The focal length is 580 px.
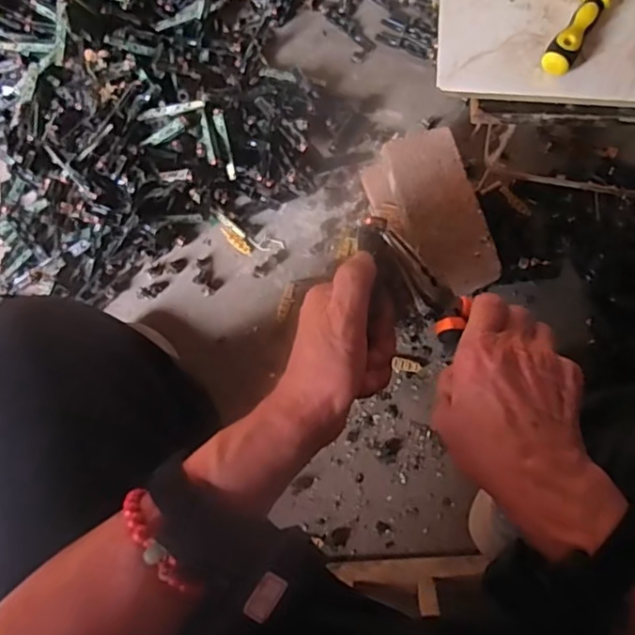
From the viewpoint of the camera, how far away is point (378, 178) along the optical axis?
31.28 inches

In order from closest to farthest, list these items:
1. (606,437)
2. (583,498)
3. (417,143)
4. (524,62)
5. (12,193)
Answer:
(583,498) → (524,62) → (606,437) → (417,143) → (12,193)

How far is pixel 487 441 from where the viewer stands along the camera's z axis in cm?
33.2

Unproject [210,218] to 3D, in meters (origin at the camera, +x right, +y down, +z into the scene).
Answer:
(-0.150, -0.143, 0.837)

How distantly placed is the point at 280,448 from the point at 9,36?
32.25 inches

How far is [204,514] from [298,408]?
0.071m

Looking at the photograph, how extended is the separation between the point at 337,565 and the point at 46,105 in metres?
0.743

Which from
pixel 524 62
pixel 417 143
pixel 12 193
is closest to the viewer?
pixel 524 62

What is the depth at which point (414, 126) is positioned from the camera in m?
0.846

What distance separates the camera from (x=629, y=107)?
39.8 centimetres

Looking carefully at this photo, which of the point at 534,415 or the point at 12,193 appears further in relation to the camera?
the point at 12,193

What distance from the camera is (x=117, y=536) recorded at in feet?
1.038

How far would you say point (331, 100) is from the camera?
84.6 cm

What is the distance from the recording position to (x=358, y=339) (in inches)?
13.25

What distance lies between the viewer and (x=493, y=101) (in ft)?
1.332

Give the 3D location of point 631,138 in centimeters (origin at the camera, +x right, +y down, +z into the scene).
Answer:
(47.1, -26.7, 81.7)

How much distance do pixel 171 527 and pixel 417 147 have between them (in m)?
0.593

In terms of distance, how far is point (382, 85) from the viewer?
0.862 metres

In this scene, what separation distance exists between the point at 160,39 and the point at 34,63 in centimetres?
17.8

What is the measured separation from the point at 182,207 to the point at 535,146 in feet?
1.732

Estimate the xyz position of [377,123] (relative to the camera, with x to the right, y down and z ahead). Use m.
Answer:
(0.090, -0.291, 0.845)

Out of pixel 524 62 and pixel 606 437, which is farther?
pixel 606 437

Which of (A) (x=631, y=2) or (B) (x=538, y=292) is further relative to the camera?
(B) (x=538, y=292)
